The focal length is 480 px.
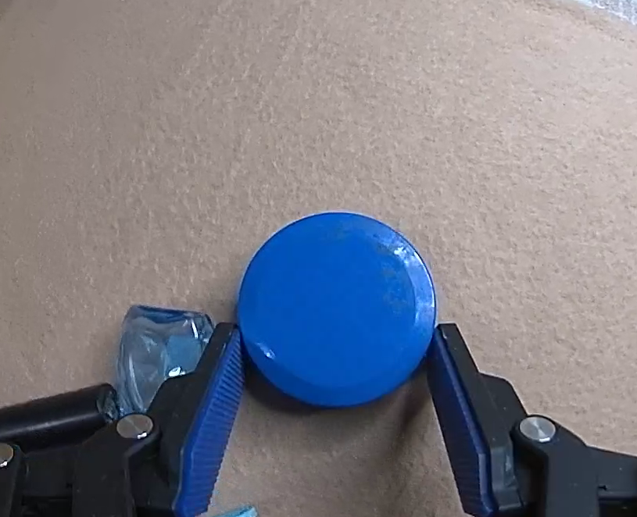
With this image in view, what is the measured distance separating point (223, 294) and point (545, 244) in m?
0.098

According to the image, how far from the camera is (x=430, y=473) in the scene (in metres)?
0.122

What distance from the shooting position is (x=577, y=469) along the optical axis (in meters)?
0.065

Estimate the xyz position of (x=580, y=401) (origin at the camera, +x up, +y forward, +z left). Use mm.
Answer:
(-44, 124, -77)

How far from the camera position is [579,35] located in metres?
0.157

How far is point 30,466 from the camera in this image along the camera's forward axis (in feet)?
0.231

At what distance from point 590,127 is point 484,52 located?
0.047 m

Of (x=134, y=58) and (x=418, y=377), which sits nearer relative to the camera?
(x=418, y=377)

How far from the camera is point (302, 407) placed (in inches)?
5.09

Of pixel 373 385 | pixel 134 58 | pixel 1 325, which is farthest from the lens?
pixel 134 58

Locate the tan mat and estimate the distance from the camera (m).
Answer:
(411,76), 0.155 m

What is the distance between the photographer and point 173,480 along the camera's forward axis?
70 mm

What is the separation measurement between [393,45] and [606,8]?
106 millimetres

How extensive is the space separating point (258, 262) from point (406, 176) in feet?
0.181

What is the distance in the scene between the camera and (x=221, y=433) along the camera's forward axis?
97 mm

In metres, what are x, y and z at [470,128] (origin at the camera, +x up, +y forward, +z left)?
(0.042, 0.148, -0.050)

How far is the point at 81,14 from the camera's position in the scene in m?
0.174

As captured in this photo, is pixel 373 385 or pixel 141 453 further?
pixel 373 385

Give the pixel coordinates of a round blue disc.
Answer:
(338,320)
